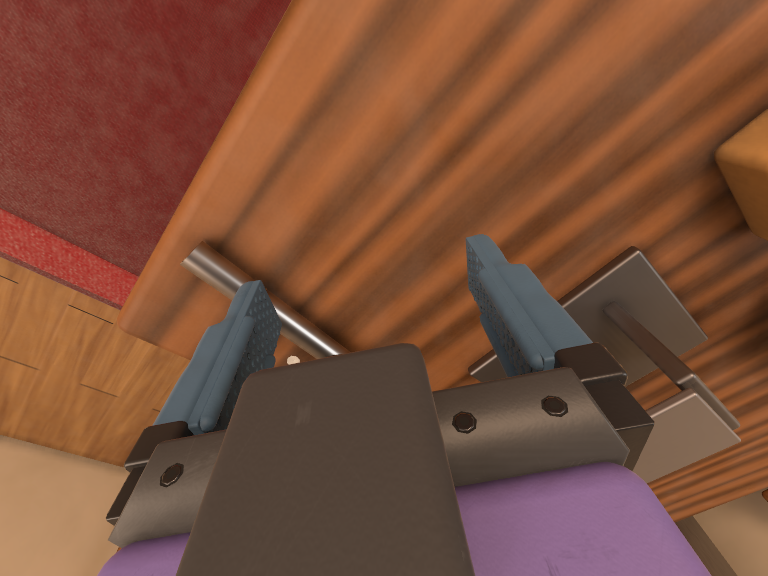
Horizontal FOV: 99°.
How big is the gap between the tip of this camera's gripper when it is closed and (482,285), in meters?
0.056

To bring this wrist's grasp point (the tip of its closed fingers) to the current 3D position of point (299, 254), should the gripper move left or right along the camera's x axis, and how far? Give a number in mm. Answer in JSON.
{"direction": "left", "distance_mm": 50}

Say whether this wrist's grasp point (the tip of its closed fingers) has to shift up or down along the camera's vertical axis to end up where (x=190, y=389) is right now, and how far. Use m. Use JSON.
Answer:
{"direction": "down", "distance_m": 0.033}

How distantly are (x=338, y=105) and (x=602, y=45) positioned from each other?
0.457 ft

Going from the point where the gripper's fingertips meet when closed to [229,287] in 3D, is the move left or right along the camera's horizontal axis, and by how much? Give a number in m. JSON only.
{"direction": "left", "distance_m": 0.091}

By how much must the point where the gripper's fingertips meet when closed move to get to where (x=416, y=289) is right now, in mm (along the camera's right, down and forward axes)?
(32, 3, 89)

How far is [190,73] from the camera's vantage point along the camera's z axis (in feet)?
2.368

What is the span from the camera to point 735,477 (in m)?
0.473

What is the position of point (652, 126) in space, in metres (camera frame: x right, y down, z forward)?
(0.157, -0.095, 0.194)

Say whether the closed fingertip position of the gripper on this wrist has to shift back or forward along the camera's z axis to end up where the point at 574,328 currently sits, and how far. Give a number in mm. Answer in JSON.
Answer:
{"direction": "back", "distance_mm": 66}

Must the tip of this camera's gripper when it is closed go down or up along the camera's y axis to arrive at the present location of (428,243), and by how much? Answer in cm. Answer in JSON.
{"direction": "up", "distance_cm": 2.8}

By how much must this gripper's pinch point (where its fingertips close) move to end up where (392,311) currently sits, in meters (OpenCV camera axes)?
(0.014, 0.021, 0.099)

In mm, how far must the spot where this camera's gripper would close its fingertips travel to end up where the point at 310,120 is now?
96

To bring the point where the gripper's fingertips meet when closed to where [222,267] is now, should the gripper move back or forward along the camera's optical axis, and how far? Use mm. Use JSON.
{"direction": "forward", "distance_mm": 50}

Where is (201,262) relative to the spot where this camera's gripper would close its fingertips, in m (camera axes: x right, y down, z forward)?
(-0.104, -0.013, 0.043)

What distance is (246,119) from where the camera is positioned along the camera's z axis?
0.177 m

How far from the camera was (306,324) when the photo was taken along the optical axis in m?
0.242

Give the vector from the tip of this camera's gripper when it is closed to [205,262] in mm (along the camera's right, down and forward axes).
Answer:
(-102, -13, 44)

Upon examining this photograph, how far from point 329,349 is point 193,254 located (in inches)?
4.42
